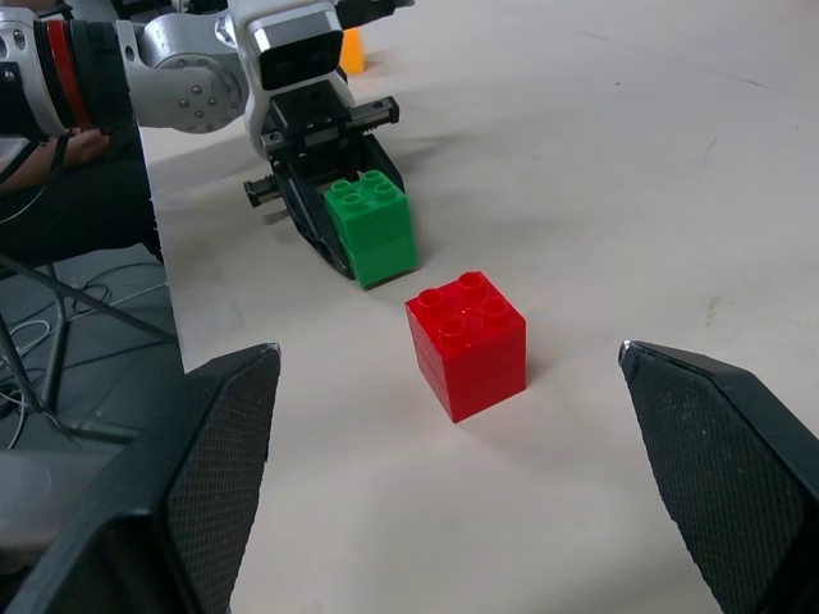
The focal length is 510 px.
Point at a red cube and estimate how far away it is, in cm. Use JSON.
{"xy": [469, 344], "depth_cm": 15.9}
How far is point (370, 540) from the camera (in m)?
0.151
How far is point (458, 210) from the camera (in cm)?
27.7
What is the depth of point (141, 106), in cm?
28.8
